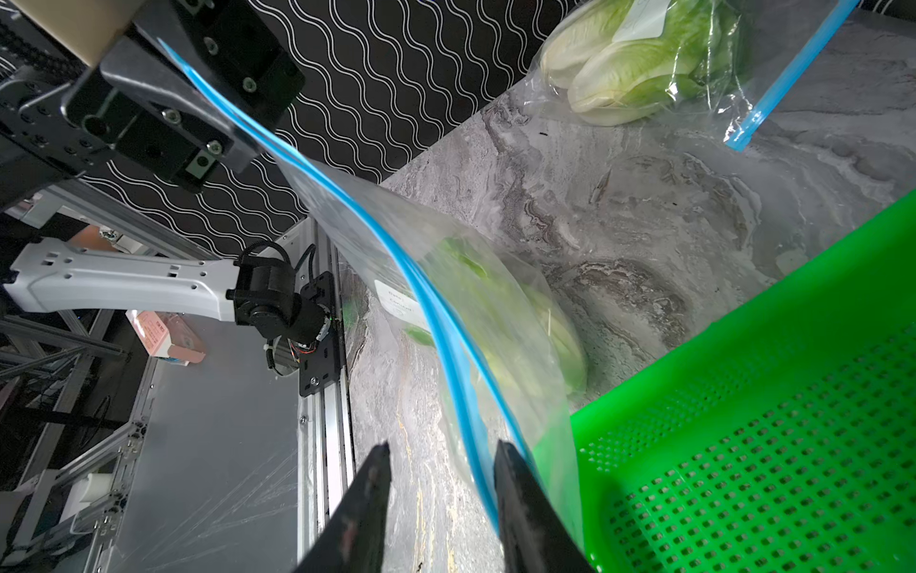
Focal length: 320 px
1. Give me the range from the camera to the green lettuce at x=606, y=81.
381 millimeters.
